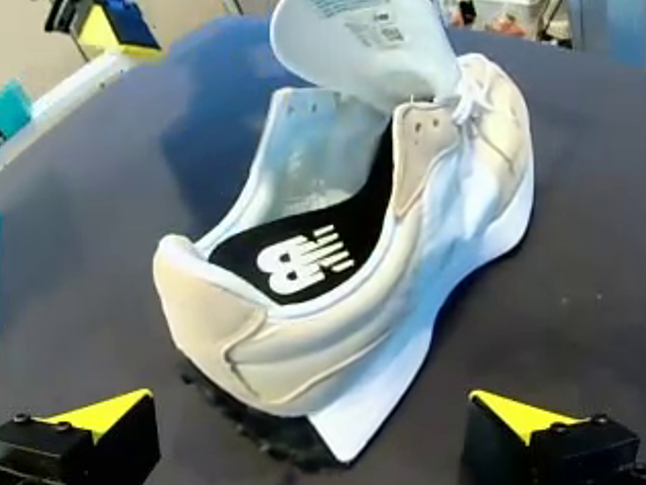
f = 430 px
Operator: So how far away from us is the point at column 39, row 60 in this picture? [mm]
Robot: 1681 mm
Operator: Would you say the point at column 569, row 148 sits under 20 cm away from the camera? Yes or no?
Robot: no
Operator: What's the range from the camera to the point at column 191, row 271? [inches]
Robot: 5.3 in
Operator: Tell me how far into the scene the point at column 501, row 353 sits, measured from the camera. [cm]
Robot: 20.2 cm
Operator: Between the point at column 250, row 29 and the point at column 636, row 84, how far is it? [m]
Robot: 0.690 m
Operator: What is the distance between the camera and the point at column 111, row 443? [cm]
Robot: 7.3 cm
